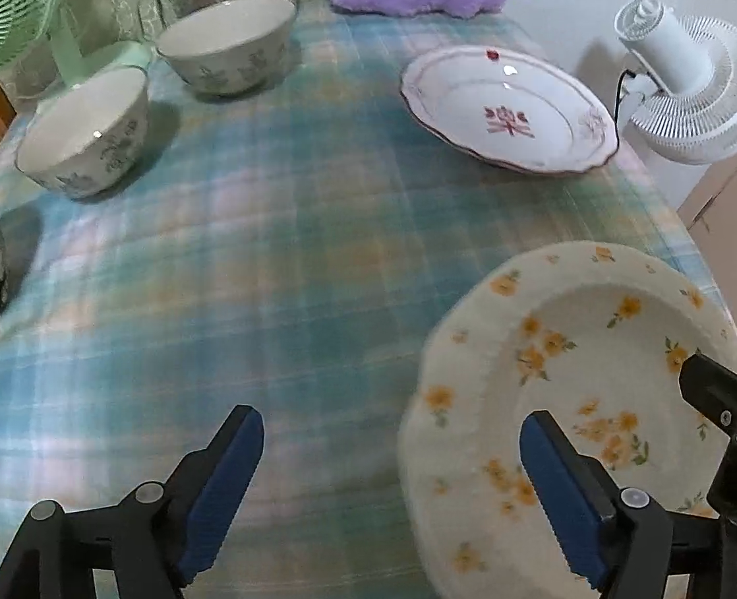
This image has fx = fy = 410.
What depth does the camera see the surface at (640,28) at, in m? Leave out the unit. 0.366
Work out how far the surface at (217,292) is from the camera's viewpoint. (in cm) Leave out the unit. 22.6
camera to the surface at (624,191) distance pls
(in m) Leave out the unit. 0.264
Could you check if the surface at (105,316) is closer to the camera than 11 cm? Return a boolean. false
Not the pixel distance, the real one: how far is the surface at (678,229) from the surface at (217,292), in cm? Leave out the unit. 33.6
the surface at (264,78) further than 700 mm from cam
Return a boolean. false
